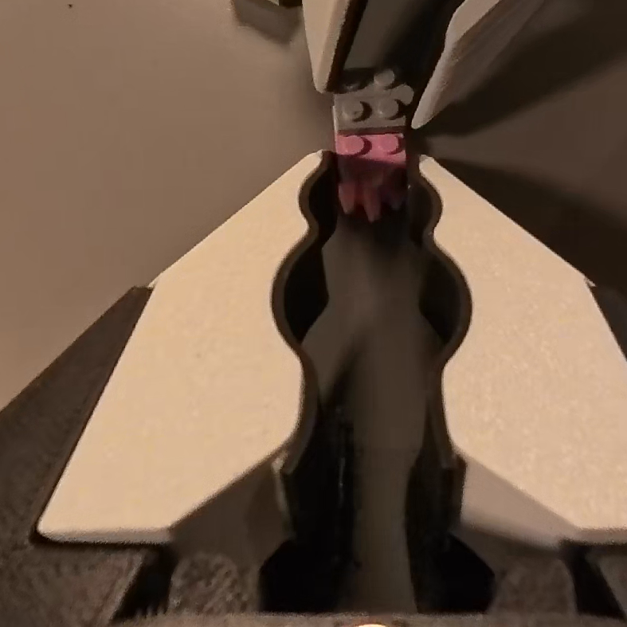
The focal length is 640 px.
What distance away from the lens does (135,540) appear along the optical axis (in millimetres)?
69

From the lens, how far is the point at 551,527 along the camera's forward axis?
0.216 ft

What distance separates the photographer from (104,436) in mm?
78

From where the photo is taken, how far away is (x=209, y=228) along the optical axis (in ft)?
0.497

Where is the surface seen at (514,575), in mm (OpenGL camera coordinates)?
(19, -24, -62)

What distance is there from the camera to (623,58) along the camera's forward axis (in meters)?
0.151

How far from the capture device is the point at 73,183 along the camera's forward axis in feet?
0.509

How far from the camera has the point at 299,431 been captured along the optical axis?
76 millimetres

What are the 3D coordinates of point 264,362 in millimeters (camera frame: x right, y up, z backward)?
(-6, -6, -86)

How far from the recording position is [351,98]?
14.5 cm

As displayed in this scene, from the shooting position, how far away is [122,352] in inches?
3.48

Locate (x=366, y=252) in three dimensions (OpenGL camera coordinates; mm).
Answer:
(13, 15, -148)
